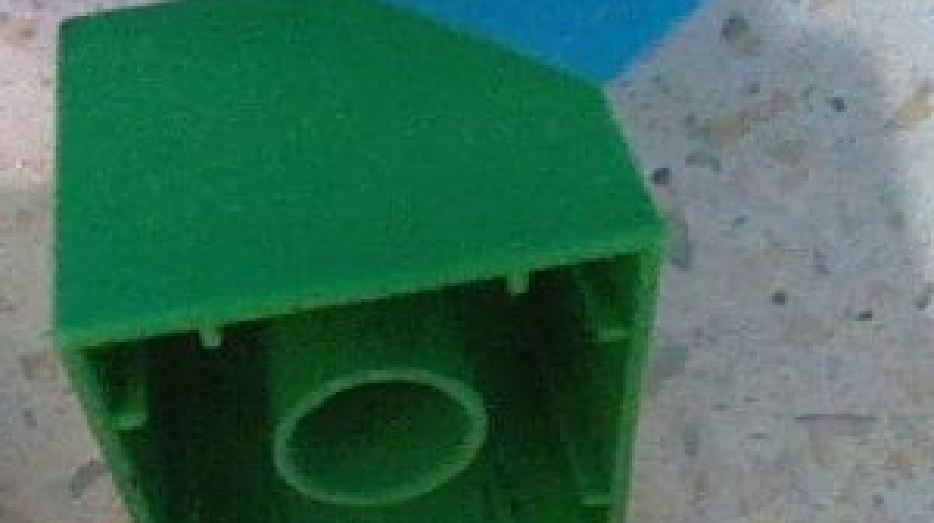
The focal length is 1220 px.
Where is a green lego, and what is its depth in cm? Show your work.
Pixel: (362, 238)
Edge pixels: (56, 338), (659, 243)
Apparent size = sqrt((659 - 56)^2 + (338 - 243)^2) = 610 px
Real size: about 3.2 cm
Depth = focal length * real size / apparent size = 1220 * 3.2 / 610 = 6.4 cm
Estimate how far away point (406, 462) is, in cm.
7.7
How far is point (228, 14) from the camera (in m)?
0.08
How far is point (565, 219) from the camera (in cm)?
6.4
